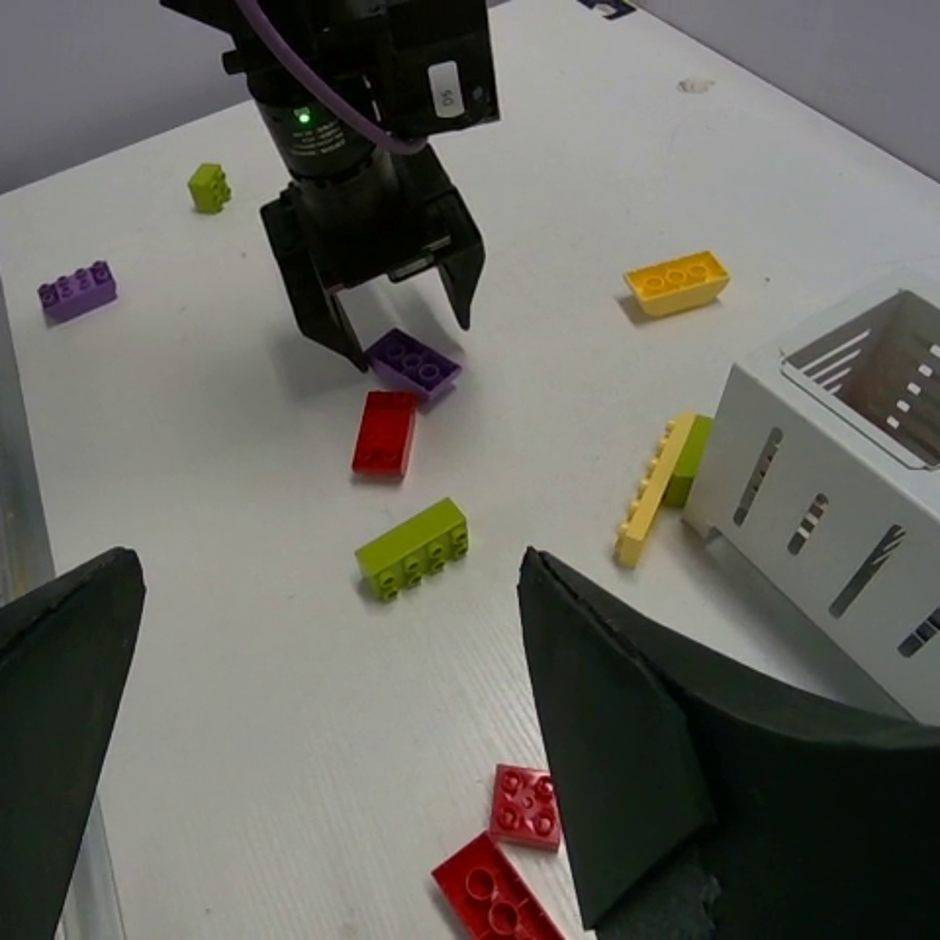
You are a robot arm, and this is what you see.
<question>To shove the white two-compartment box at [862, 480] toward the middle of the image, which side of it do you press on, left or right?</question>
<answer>right</answer>
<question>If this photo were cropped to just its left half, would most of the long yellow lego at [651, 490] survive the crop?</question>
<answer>no</answer>
